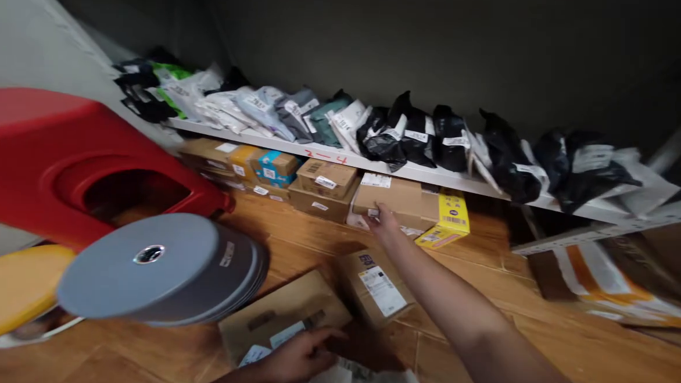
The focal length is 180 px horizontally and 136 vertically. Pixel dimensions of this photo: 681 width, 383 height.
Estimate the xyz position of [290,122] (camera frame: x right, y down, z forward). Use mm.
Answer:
(-134, -245, 478)

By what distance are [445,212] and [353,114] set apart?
1.529 feet

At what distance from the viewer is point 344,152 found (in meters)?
0.527

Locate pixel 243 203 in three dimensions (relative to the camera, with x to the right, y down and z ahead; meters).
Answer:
(-0.426, 0.071, 0.800)

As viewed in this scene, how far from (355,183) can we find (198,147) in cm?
61.2

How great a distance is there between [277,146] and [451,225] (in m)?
0.617

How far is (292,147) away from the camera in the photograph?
558 mm

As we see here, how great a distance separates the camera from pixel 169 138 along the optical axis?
28.55 inches

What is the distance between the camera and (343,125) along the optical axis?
462 millimetres

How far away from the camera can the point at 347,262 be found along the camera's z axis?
53.2 centimetres

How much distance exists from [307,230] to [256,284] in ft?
0.869

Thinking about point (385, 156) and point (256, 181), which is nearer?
point (385, 156)

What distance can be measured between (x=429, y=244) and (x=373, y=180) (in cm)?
37.9

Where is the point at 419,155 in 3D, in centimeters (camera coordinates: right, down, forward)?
(20.6, -12.5, 47.3)

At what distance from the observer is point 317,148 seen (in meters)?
0.541

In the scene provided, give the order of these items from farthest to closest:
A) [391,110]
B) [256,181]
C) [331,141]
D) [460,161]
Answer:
1. [256,181]
2. [391,110]
3. [331,141]
4. [460,161]

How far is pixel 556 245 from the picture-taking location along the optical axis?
61.1 cm

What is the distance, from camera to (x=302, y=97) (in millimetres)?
482

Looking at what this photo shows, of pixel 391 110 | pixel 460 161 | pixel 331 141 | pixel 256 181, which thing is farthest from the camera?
pixel 256 181

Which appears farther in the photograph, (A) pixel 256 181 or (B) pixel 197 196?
(A) pixel 256 181

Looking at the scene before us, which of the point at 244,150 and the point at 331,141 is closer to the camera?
the point at 331,141

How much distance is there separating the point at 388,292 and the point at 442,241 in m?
0.278

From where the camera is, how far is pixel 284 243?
0.658 m
